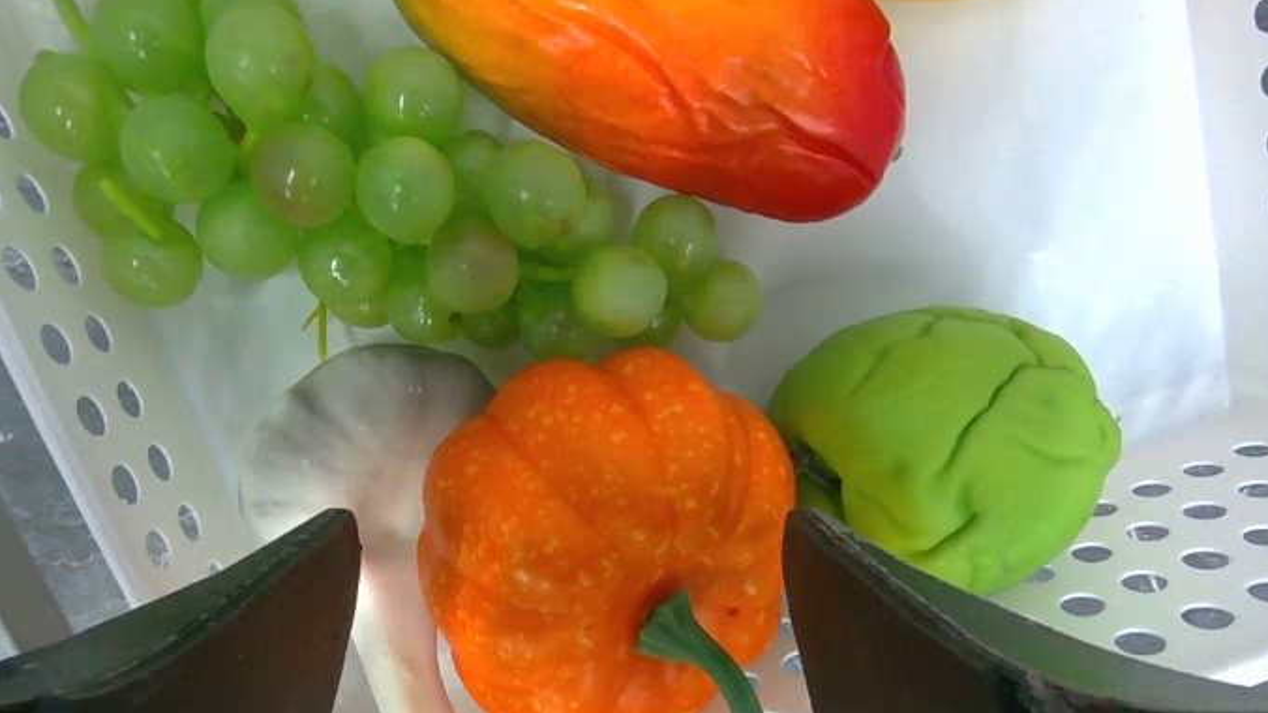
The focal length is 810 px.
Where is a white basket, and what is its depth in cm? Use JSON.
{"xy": [1122, 205], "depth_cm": 21.0}
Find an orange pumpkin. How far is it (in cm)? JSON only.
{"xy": [608, 490], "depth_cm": 14.4}
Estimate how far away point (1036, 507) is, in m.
0.15
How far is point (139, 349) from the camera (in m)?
0.18
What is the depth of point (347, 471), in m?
0.18
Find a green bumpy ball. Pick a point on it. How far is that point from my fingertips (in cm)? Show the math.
Where the fingertips would meet: pixel (570, 524), depth ≈ 15.0 cm
Green bumpy ball: pixel (938, 411), depth ≈ 15.6 cm
Ahead = object depth - fingertip depth = 15.6 - 15.0 = 0.6 cm
Right of the fingertips ≈ 7.1 cm
Down from the fingertips ≈ -2.1 cm
Distance = √(ahead² + right² + down²) = √(0.6² + 7.1² + (-2.1)²) = 7.4 cm
